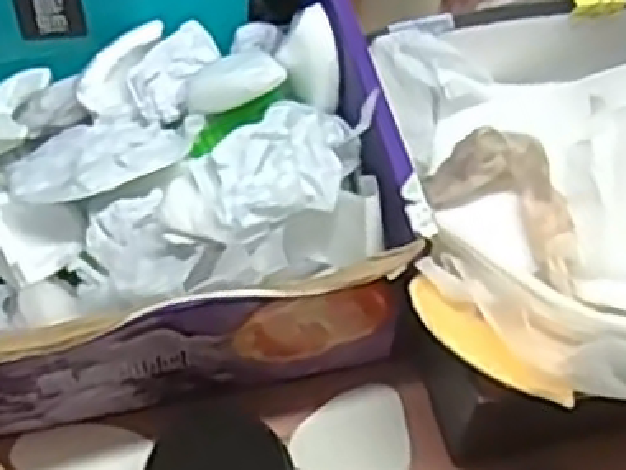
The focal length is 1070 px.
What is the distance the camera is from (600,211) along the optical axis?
0.67 metres

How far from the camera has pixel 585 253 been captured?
677mm

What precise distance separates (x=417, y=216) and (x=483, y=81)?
23.0cm

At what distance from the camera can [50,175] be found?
0.70 m

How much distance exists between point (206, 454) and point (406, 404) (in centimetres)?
14.4

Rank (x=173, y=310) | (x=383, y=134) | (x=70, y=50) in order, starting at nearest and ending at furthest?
(x=173, y=310), (x=383, y=134), (x=70, y=50)

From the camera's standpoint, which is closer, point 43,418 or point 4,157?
point 43,418

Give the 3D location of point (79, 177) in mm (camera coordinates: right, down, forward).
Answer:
(-150, -37, 682)

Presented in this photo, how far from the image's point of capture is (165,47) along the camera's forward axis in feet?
2.48

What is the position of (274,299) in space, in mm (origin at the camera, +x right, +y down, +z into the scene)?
(-22, 37, 614)

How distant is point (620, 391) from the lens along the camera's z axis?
0.60 meters

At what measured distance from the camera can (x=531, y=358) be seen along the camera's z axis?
60.6 centimetres

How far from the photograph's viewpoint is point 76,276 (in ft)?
2.24

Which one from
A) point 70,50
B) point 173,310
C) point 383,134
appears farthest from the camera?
point 70,50

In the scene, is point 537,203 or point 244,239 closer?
point 244,239

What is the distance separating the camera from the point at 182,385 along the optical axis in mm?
688

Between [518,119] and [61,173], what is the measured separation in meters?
0.36

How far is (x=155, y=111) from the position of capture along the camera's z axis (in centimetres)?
74.7

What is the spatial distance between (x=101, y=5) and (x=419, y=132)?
0.831 ft

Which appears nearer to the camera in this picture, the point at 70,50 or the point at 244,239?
the point at 244,239

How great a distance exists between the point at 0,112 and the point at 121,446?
0.27 metres

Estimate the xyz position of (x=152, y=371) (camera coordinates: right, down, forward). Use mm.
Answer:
(-100, 85, 661)

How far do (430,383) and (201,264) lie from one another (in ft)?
0.60
